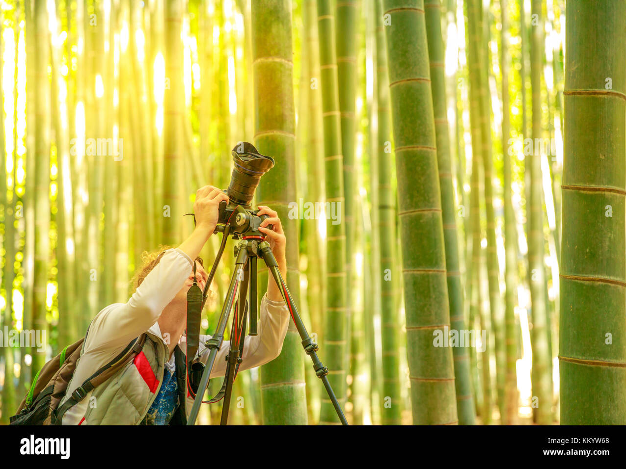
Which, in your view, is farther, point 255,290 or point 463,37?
point 463,37

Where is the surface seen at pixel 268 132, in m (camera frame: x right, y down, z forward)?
(-0.11, -0.25, 1.24)

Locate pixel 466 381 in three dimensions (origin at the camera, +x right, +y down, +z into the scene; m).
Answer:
(0.52, 0.50, 1.70)

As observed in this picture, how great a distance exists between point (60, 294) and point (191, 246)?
2.29 meters

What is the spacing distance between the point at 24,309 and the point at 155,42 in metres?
1.67

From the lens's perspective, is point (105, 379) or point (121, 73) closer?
point (105, 379)

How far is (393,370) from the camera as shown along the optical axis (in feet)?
7.44

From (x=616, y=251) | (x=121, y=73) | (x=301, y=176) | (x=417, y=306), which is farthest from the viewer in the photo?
(x=301, y=176)

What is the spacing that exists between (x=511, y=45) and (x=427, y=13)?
2285 millimetres

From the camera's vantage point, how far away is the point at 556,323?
354cm

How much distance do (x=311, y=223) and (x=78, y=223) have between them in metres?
1.62

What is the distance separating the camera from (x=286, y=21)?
1273mm

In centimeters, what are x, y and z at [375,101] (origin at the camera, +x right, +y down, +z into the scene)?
(34, -73, 277)

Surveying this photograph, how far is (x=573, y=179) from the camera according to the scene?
0.96m

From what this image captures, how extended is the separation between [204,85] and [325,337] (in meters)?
1.79

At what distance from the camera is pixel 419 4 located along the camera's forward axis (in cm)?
130

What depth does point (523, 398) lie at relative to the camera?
3.26 m

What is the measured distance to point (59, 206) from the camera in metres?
2.86

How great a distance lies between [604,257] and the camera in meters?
0.94

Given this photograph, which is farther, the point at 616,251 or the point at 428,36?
the point at 428,36

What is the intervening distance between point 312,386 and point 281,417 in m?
1.69

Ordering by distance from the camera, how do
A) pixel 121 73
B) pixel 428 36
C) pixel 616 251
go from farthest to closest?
pixel 121 73 > pixel 428 36 > pixel 616 251
